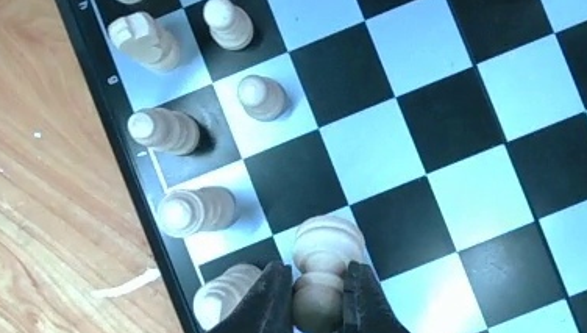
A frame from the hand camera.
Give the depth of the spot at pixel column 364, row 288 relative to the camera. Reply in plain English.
12 cm.
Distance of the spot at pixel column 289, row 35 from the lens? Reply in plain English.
Roughly 26 cm.
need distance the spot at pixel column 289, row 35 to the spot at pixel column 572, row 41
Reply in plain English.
Just about 11 cm.
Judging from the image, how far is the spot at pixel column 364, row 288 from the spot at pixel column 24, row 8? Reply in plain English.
Straight line: 23 cm.
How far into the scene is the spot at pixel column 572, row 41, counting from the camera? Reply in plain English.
About 25 cm.
